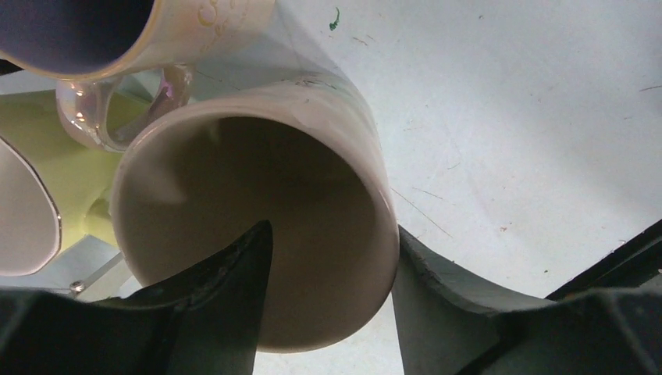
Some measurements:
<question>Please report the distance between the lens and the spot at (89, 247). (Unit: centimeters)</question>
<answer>Estimated at 30.4 centimeters.</answer>
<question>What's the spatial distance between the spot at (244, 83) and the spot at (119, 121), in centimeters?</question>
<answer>They're about 7.8 centimeters apart.</answer>
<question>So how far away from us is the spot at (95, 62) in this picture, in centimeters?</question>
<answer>Depth: 12.0 centimeters.</answer>
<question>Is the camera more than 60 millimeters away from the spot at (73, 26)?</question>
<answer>Yes.</answer>
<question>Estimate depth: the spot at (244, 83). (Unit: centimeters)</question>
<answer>22.1 centimeters from the camera.</answer>
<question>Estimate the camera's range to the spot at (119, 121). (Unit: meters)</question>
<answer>Somewhere near 0.176 meters.</answer>
